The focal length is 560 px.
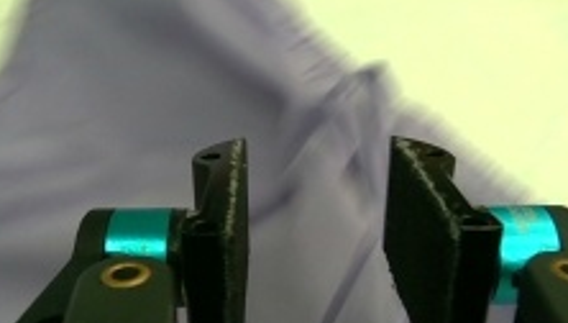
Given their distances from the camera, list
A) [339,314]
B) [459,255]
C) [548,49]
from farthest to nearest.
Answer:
[548,49] → [339,314] → [459,255]

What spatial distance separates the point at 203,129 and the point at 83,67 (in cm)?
6.0

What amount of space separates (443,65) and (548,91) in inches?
1.90

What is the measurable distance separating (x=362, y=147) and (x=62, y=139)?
0.115m

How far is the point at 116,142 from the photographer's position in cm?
21.5

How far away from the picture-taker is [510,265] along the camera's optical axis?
0.081 metres

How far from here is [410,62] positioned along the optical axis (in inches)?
10.34

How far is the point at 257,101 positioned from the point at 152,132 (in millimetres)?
43

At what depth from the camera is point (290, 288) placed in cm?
18.0

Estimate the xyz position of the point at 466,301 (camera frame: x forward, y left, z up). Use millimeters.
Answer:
(83, -28, -21)

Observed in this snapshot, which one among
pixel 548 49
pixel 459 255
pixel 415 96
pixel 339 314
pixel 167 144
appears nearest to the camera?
pixel 459 255

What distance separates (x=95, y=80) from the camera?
0.232 m

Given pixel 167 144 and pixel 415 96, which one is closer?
pixel 167 144

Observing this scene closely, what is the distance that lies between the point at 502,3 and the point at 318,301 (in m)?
0.205

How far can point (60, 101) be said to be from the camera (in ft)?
0.743

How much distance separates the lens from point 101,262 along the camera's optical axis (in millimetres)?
76

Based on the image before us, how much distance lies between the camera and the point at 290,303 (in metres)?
0.176

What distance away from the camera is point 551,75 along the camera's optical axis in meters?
0.265

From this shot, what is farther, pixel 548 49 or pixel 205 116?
pixel 548 49

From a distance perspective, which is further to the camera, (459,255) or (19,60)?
(19,60)

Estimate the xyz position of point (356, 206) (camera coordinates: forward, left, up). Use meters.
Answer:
(0.201, -0.026, -0.016)

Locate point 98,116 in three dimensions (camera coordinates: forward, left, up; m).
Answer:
(0.222, 0.074, 0.017)

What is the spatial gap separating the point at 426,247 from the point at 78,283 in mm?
54
